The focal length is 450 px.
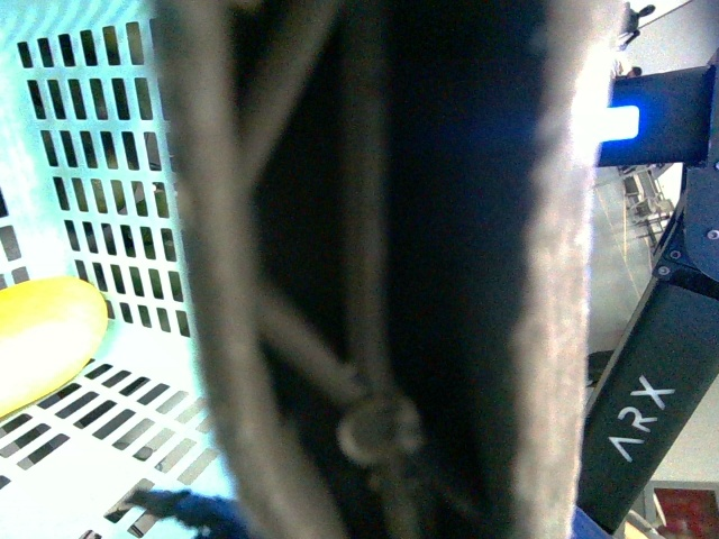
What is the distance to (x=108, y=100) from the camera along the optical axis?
0.846ft

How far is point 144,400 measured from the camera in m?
0.27

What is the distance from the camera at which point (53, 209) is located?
300 millimetres

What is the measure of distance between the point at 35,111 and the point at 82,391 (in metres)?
0.18

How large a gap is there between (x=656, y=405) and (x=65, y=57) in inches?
16.56

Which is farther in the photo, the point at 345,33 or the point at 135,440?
the point at 135,440

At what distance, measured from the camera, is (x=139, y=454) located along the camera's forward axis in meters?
0.23

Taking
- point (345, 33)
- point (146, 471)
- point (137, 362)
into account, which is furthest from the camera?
point (137, 362)

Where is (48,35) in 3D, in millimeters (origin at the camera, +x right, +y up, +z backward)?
(-178, 138, -255)

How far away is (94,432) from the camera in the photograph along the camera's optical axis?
24.7cm

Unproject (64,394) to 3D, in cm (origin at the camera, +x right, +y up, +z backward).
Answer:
(-18.0, -7.3, -27.2)

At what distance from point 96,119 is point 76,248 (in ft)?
0.31

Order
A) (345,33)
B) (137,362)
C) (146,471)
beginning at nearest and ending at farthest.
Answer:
1. (345,33)
2. (146,471)
3. (137,362)

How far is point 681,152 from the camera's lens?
0.23 metres

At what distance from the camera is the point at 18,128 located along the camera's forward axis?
278 mm

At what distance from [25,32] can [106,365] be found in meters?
0.20

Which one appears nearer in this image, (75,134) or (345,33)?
(345,33)

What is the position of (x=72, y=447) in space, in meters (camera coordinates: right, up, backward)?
(-0.154, -0.092, -0.239)

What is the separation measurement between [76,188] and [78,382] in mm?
125

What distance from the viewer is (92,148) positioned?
27.4 cm

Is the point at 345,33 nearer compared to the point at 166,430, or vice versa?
the point at 345,33

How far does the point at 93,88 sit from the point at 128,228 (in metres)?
0.08

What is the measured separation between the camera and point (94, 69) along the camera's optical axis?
0.25 metres
